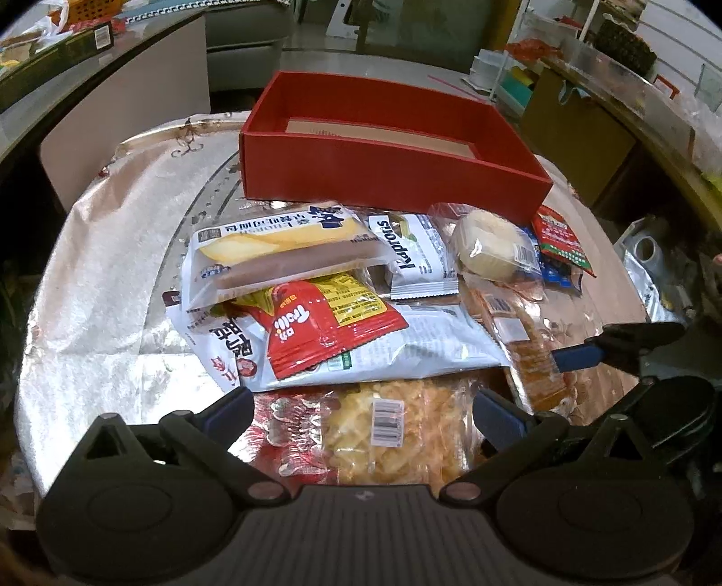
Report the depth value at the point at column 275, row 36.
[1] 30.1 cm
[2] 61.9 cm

2

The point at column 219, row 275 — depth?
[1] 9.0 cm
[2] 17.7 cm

2

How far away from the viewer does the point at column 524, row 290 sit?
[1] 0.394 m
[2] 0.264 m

2

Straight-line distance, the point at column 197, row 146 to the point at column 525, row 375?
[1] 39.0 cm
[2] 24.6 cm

1

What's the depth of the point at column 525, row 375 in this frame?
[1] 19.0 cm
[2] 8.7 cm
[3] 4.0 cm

1

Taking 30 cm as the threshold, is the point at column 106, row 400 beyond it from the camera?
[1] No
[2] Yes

1

